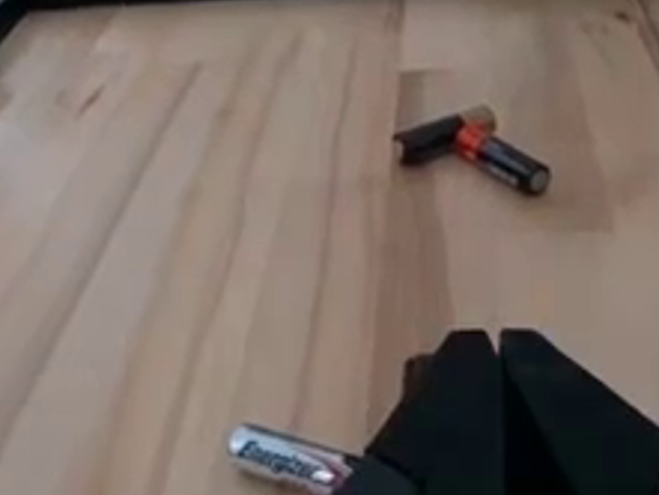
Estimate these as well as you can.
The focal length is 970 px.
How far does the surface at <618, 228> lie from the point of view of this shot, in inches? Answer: About 14.9 inches.
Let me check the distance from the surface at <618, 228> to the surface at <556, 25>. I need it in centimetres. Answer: About 20.1 centimetres.
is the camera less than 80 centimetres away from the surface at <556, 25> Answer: Yes.
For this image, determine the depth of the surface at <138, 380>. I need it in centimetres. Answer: About 34.2 centimetres.
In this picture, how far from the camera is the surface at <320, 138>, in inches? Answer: About 18.3 inches.
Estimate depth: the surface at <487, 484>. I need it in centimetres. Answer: About 7.0 centimetres.
